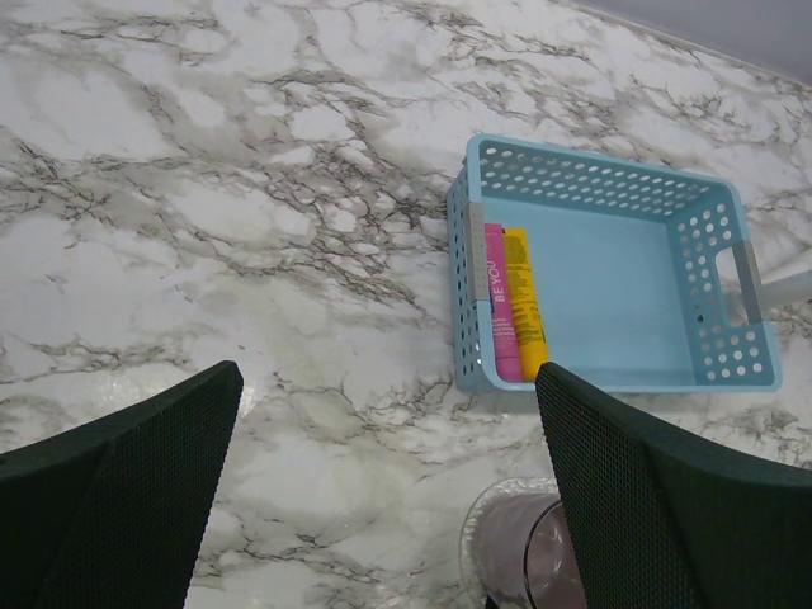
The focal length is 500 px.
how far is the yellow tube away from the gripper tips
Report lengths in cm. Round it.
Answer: It's 30 cm.
